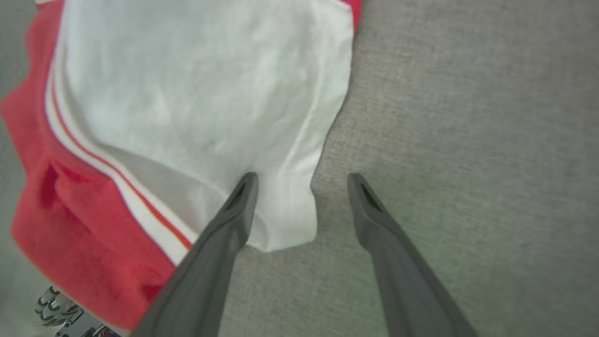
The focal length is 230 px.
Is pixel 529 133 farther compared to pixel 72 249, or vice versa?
pixel 72 249

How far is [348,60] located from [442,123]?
0.174ft

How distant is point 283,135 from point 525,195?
0.365ft

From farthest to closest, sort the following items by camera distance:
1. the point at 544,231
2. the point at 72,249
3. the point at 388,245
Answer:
1. the point at 72,249
2. the point at 544,231
3. the point at 388,245

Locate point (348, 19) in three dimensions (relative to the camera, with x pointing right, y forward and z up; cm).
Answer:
(2.5, 11.1, 7.2)

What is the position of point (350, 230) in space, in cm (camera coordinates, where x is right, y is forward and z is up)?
(2.5, 10.9, -3.1)

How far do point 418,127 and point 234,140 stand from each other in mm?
88

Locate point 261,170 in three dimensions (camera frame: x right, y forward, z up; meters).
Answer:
(-0.019, 0.117, -0.002)

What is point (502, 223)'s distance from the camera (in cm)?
9.6

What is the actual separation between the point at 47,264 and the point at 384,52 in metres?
0.243

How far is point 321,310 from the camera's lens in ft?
0.369

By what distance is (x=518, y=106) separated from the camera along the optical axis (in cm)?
9.8

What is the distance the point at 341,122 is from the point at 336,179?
28 mm

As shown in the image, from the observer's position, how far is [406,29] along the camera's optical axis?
111mm

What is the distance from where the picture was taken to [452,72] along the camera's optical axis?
0.344 ft

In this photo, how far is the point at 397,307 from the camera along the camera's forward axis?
0.059 metres

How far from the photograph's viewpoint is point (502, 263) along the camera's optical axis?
0.096 meters

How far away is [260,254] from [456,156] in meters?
0.105

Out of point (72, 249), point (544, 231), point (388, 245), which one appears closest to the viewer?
point (388, 245)

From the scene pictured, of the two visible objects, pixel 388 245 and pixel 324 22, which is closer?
pixel 388 245

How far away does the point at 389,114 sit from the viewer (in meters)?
0.108

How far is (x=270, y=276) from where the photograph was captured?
11.8cm
